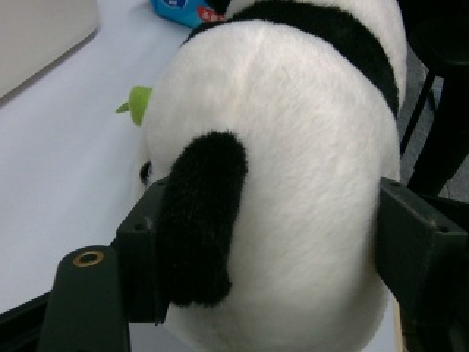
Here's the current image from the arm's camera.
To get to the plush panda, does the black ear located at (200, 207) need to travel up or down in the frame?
up

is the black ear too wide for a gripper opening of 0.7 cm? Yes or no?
Yes.

